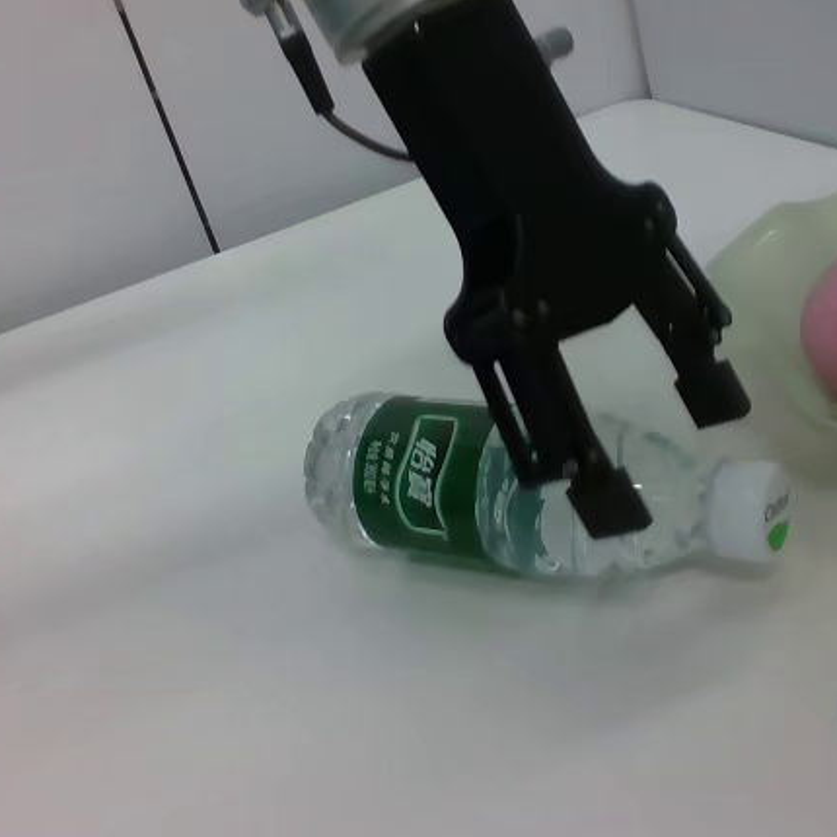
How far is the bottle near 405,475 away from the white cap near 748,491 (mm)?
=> 119 mm or so.
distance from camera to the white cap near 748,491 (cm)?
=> Around 36.8 cm.
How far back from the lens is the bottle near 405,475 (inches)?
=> It's roughly 16.3 in from the lens.
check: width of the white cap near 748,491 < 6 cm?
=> Yes
